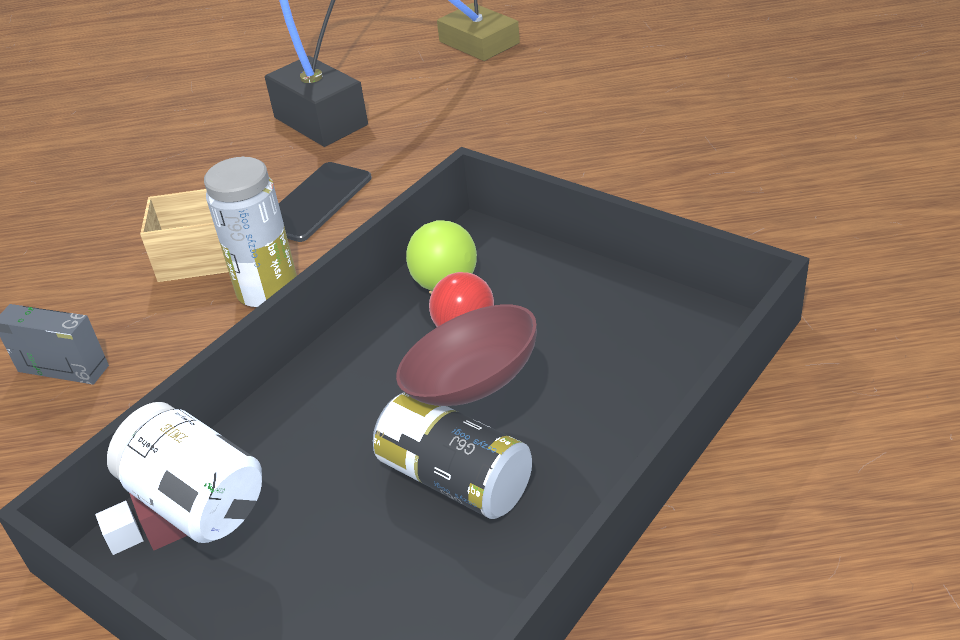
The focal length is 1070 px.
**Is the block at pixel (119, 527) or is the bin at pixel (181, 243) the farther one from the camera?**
the bin

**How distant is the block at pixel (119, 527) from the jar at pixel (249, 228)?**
31.7 cm

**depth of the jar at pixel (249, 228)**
103.8 cm

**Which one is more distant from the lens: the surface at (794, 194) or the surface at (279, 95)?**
the surface at (279, 95)

